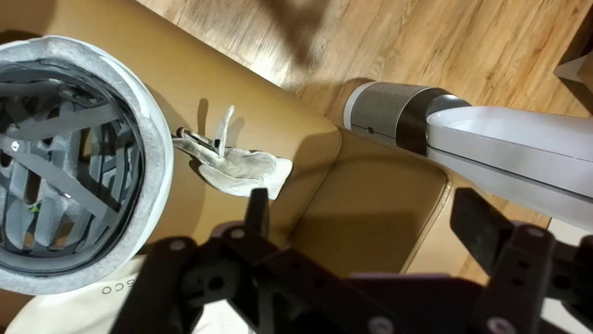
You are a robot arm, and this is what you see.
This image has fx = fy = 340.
How much distance separates the camera from the white glove at (x=247, y=170)? No need to be exact.
0.53 meters.
How much distance separates the camera from the point at (x=209, y=153)? No need to be exact.
0.49 meters.
How much distance separates the camera from the point at (x=220, y=82)? No need to be exact.
0.52 meters.
How much distance separates the camera from the point at (x=430, y=85)? No need to be exact.
1.23 meters.
How much distance separates the camera from the point at (x=73, y=161)? No need to be exact.
0.40 meters.
